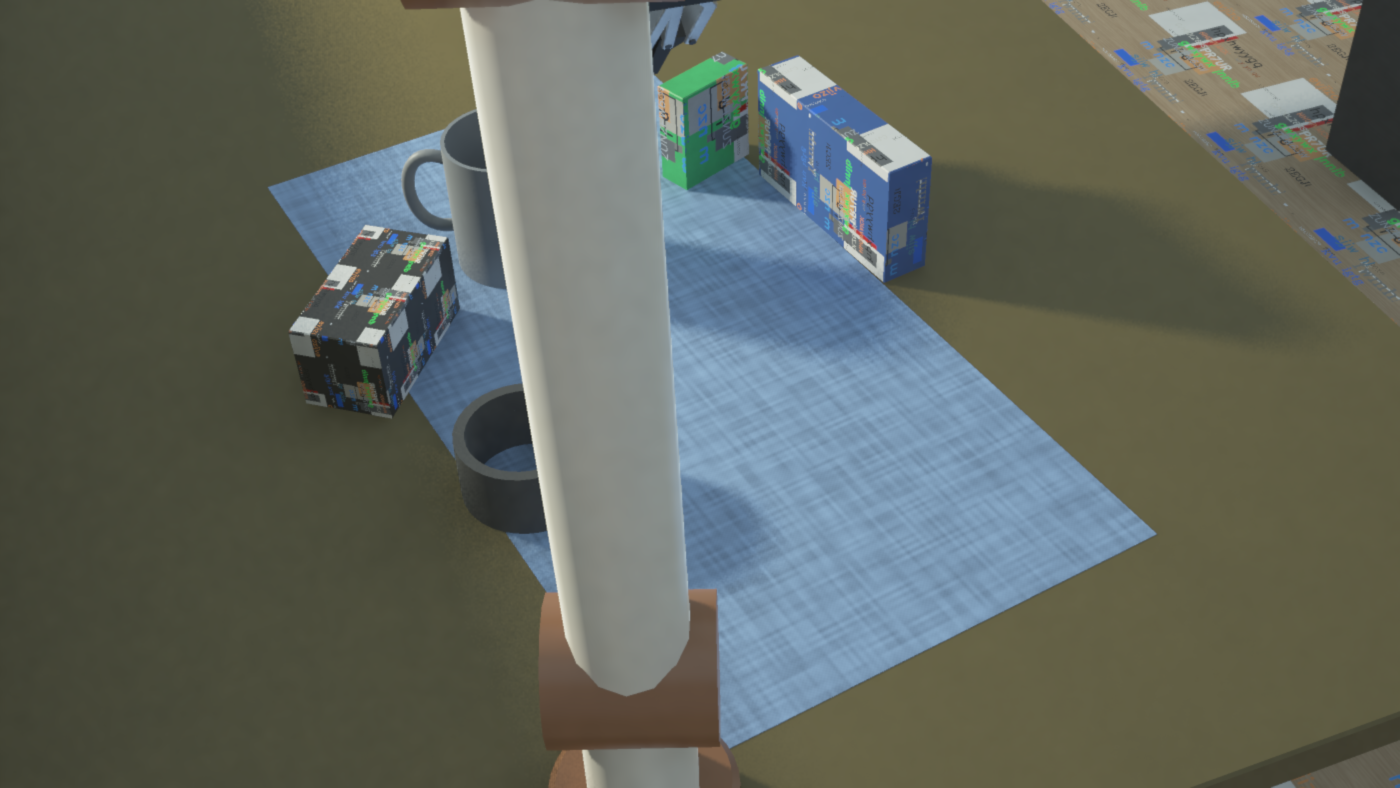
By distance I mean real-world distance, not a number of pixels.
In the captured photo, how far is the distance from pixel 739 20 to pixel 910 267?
40.1 centimetres

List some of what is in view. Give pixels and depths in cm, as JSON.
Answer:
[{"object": "box", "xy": [375, 321], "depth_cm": 113.9}]

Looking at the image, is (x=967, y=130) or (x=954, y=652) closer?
(x=954, y=652)

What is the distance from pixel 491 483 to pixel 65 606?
0.27 m

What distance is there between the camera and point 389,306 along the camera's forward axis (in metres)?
1.15

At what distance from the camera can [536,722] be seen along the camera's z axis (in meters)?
0.97

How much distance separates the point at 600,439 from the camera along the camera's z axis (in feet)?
2.15

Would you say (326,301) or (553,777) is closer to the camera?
(553,777)

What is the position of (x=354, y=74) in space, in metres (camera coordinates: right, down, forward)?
(-0.307, -0.284, 1.506)

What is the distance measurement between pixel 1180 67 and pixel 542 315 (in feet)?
7.94

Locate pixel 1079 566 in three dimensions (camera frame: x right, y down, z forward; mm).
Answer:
(233, 106, 1042)

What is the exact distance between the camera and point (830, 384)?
1175mm

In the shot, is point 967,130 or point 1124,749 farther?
point 967,130

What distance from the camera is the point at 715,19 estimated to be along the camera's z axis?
155.7 cm

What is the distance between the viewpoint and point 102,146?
143.3 centimetres

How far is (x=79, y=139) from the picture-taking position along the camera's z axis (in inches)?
56.78

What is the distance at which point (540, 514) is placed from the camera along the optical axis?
3.507ft
